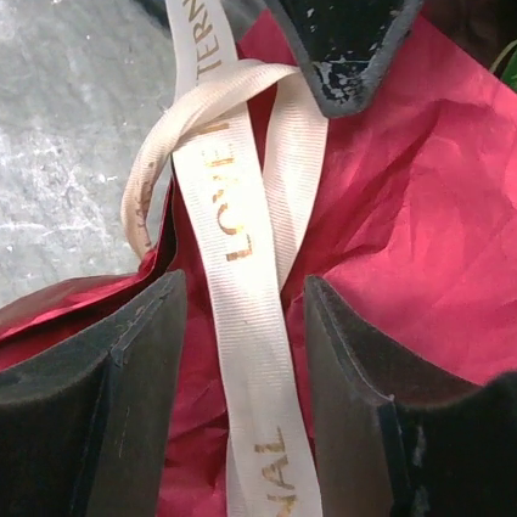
(1) Lateral shift needed to align the end effector with the red paper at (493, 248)? Report lengths in cm. Roughly is fine.
Solution: 7 cm to the right.
(2) How much distance separates the camera from the red paper? Report lengths in cm. Roughly is fine.
Solution: 14 cm.
